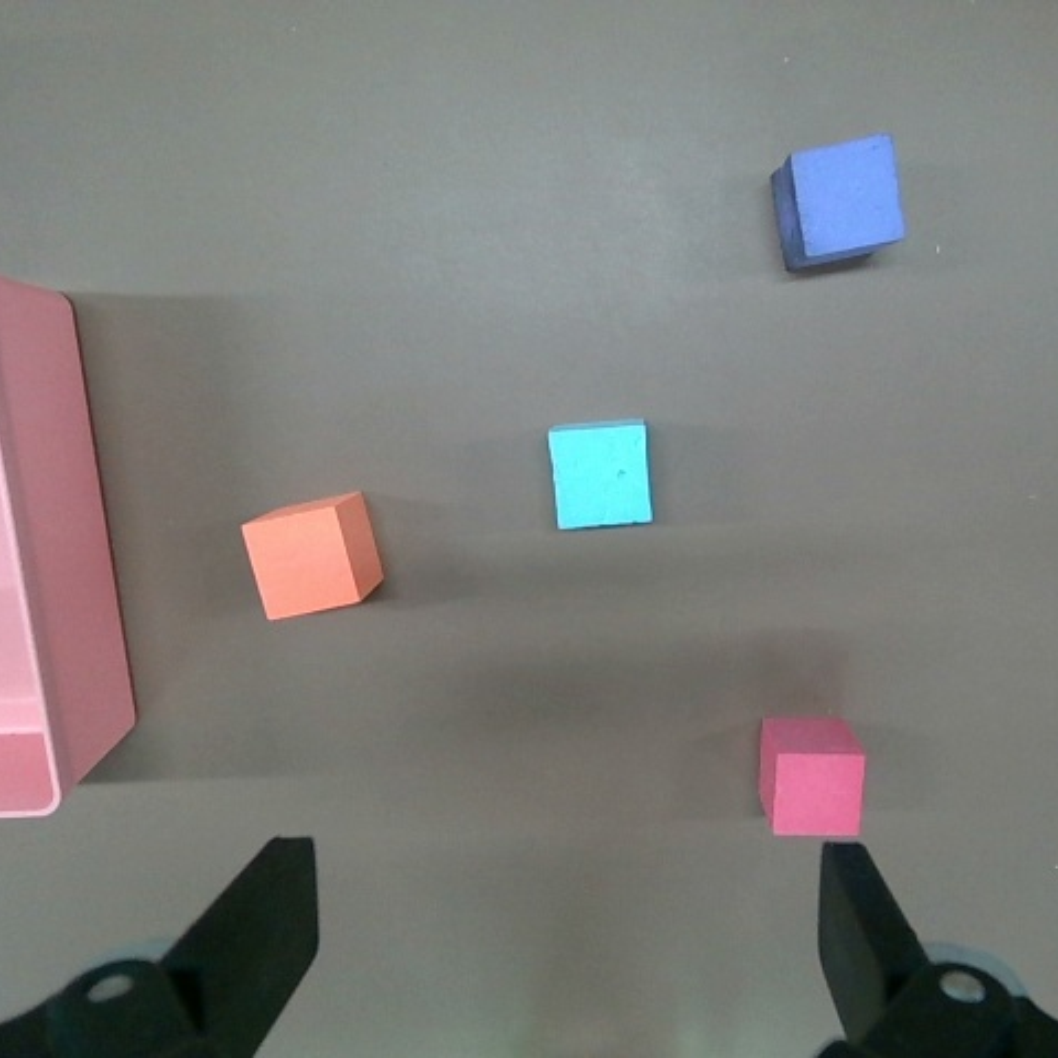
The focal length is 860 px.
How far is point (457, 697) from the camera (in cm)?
60.5
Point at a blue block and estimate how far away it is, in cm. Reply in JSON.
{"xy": [836, 192], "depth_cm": 48.3}
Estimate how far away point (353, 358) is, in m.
0.556
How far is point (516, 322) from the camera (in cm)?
55.3
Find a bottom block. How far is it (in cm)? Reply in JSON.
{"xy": [812, 754], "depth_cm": 55.5}
